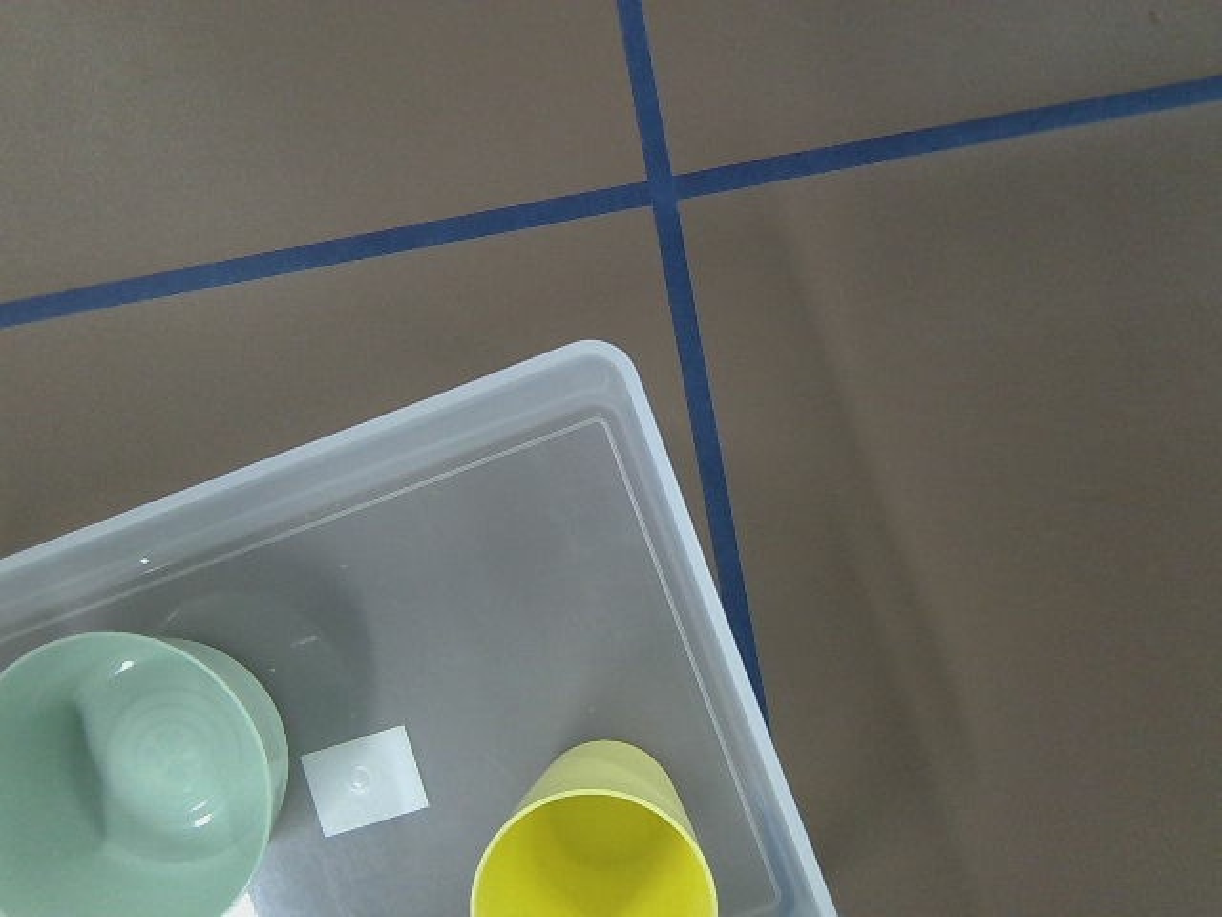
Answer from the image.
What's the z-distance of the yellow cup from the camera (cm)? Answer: about 35.1 cm
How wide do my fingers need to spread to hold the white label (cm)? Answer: about 4.5 cm
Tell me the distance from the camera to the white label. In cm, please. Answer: about 36.3 cm
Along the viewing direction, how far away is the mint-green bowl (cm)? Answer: about 36.1 cm
